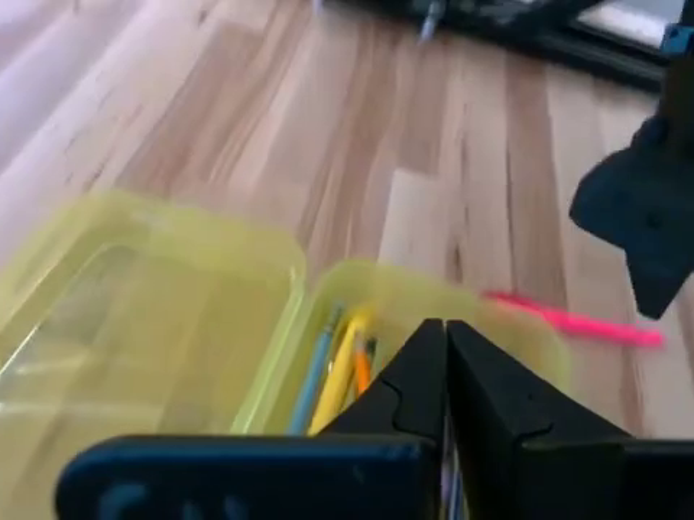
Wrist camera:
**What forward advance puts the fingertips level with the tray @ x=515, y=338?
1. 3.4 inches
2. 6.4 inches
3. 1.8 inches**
2. 6.4 inches

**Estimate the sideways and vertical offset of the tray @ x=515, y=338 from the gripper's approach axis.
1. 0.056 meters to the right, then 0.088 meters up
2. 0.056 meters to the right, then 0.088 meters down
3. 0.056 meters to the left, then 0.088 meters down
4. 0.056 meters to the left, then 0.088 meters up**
2. 0.056 meters to the right, then 0.088 meters down

